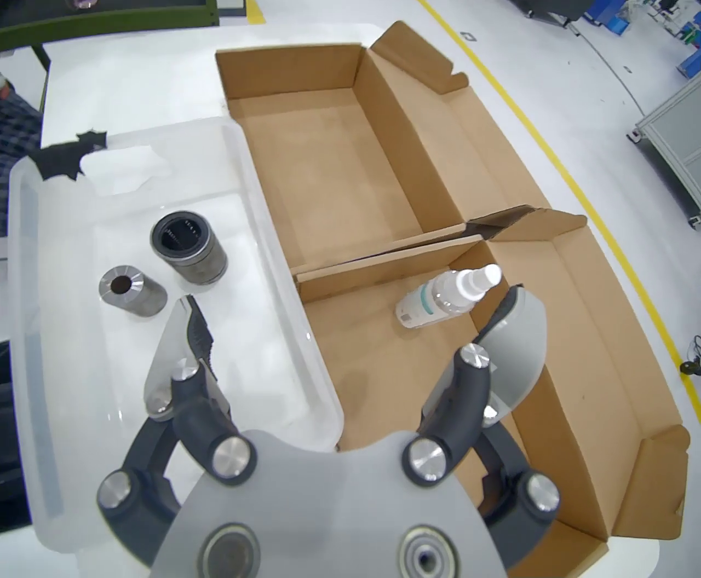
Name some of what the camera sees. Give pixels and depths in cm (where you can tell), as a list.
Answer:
- white spray bottle (446,298): 21.7 cm
- dark ringed bearing (188,254): 22.5 cm
- clear tray (282,284)
- smaller steel bushing (132,290): 22.6 cm
- cardboard box (574,328): 31.5 cm

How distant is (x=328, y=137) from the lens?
1.254 feet

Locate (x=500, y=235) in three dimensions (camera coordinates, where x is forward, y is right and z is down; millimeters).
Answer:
(287, 179, -49)

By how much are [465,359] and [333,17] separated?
89.99 inches

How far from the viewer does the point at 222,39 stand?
42.4 centimetres

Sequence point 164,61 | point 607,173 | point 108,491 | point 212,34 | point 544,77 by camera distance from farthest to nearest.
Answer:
point 544,77
point 607,173
point 212,34
point 164,61
point 108,491

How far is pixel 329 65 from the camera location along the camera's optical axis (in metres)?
0.38

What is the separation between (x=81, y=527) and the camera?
19.9 centimetres

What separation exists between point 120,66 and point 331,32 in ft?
1.21

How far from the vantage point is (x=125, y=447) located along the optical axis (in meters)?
0.23

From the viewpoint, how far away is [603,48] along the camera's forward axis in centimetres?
278.0

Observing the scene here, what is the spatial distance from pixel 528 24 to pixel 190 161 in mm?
3827

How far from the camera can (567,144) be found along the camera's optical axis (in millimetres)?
1630

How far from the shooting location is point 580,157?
5.285 ft

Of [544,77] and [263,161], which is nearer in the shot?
[263,161]

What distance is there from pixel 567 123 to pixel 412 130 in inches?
90.93

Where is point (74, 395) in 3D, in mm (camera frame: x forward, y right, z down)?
(232, -252, 111)

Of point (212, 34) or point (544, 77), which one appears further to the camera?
point (544, 77)
